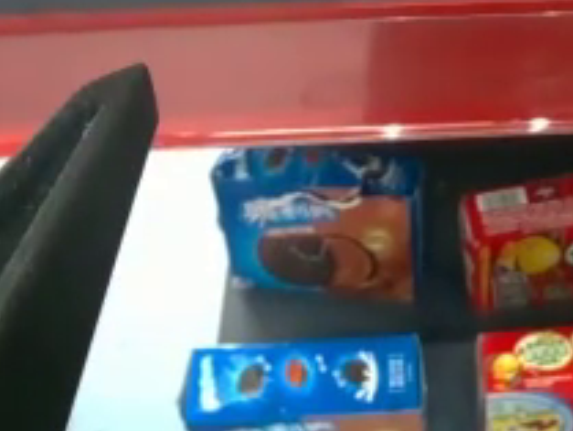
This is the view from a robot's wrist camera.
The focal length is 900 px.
How far into the scene is the surface at (78, 234), counting from the camera? Round it.
4 inches
Where along the depth axis is the surface at (53, 322), counting from the camera? Round it.
4 inches
Would you say the surface at (61, 303) sits under 8 inches away from the camera?
yes
quick q: the surface at (267, 388) under 48 inches from the cam?
yes
